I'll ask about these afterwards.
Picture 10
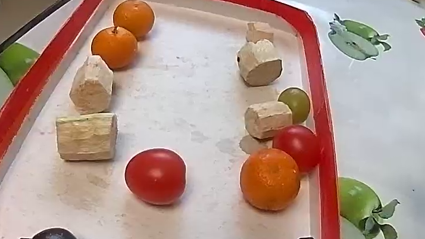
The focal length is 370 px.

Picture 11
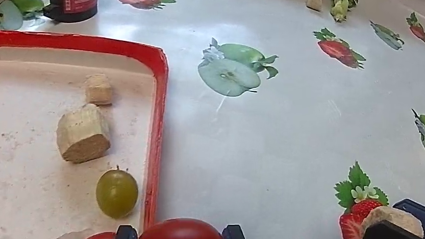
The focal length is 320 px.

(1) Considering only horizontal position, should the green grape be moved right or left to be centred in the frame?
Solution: right
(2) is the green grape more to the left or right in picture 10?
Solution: right
